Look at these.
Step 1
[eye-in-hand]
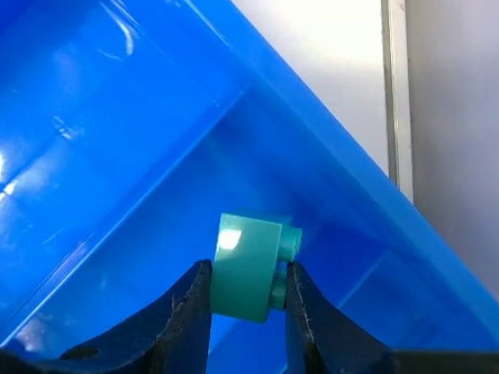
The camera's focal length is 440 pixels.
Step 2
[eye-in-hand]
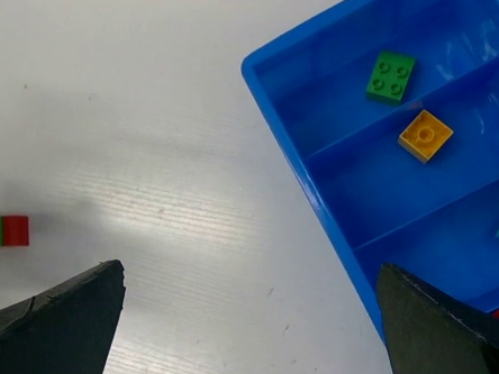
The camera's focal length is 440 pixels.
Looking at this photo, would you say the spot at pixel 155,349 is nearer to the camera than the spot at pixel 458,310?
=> No.
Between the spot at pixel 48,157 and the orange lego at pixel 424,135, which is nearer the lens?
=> orange lego at pixel 424,135
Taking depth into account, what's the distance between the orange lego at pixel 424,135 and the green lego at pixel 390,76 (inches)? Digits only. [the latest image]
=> 2.4
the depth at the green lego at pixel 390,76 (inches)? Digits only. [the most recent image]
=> 15.4
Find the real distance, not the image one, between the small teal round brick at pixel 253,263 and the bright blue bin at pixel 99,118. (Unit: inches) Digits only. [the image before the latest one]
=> 4.0
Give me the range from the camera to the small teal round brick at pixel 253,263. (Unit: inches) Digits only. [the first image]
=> 5.5
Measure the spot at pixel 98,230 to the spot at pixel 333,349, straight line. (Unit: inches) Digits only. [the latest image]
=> 10.1
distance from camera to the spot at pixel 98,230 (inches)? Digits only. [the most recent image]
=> 17.7
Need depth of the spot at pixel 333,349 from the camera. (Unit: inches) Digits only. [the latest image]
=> 15.0
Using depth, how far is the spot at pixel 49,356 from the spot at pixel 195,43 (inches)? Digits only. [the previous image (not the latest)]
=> 6.0
